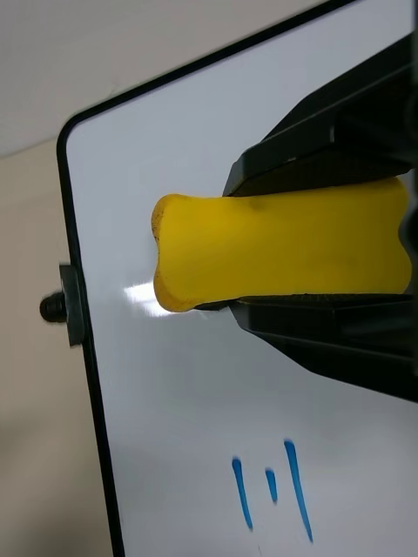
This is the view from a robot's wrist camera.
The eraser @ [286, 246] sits 0.08 m from the camera.
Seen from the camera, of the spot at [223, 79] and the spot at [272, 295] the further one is the spot at [223, 79].
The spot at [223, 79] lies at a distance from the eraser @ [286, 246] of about 0.07 m.
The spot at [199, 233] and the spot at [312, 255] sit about 0.03 m from each other.
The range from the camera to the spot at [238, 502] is 0.11 m.
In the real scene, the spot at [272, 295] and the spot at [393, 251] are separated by 0.03 m, point to point.
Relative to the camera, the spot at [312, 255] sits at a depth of 0.08 m.
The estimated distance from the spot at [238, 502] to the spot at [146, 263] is 0.09 m.
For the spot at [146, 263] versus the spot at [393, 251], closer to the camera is the spot at [393, 251].
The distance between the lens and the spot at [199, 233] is 0.09 m.
